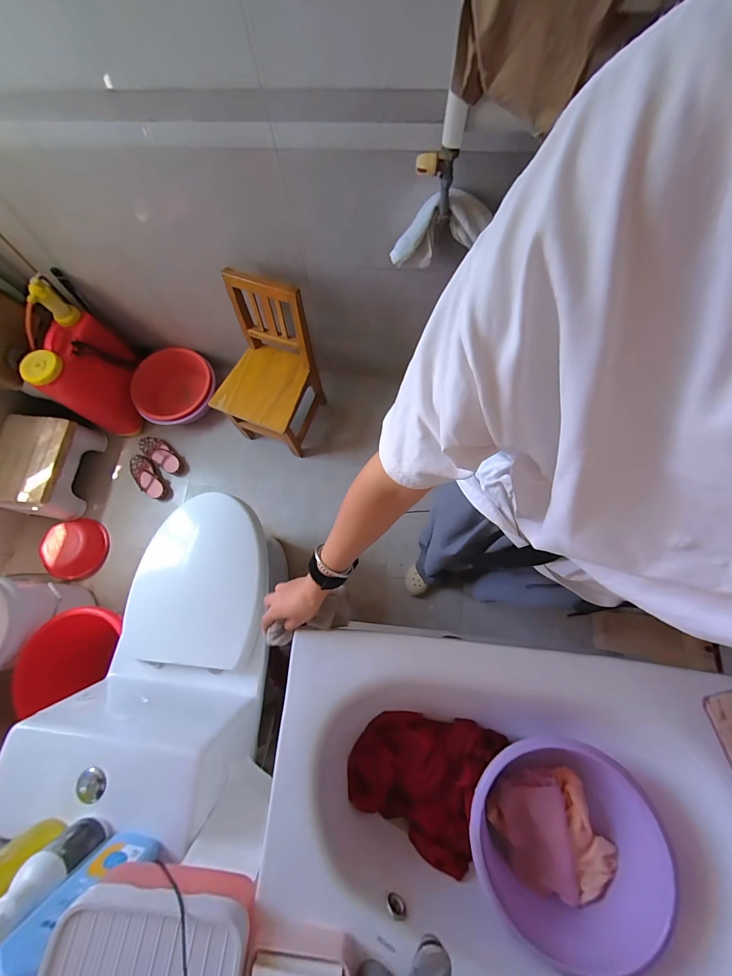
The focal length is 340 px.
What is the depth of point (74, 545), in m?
1.369
